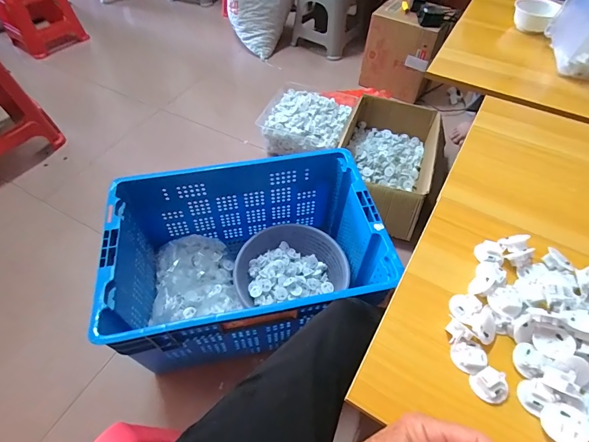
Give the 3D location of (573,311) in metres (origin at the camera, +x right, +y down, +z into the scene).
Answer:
(0.281, 0.092, 0.350)

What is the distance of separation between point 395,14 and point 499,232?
1226 millimetres

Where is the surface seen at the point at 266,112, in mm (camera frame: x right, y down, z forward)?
(-105, -399, 1257)

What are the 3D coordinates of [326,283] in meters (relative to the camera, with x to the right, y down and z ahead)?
(0.089, 0.175, 0.957)

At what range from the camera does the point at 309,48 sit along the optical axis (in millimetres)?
1764

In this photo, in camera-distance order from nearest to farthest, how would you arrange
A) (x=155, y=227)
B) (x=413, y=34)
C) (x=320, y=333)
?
(x=320, y=333) → (x=155, y=227) → (x=413, y=34)

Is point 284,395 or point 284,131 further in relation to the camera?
point 284,131

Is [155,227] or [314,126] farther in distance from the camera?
[314,126]

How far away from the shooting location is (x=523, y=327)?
345 millimetres

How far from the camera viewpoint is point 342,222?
3.026 ft

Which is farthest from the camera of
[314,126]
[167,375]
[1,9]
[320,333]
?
[1,9]

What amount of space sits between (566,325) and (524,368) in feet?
0.194

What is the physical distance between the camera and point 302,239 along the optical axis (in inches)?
39.70

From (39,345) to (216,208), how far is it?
41.76 inches

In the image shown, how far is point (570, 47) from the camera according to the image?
72.4cm

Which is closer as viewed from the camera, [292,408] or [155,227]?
[292,408]

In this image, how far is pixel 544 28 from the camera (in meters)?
0.831

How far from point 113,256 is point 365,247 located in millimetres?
532

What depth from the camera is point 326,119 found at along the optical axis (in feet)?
4.052

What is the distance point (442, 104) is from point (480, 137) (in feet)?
3.865

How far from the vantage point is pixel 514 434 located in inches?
12.18

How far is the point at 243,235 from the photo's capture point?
1049mm

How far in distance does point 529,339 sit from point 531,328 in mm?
11
